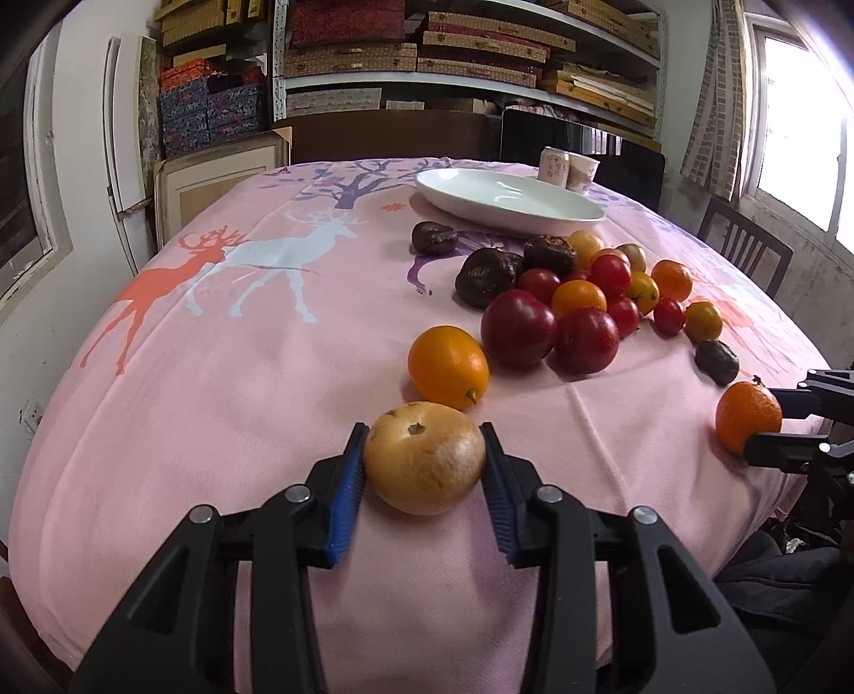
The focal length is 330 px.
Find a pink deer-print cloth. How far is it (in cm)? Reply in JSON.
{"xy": [240, 331], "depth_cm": 17.5}
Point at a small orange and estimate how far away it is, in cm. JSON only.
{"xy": [449, 366], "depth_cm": 13.5}
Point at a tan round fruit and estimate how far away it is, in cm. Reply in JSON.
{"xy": [426, 457], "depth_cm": 9.4}
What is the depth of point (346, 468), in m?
0.09
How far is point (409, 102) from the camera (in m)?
1.10
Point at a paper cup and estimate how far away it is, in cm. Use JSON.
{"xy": [583, 173], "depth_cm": 56.1}
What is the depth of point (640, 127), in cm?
115.1
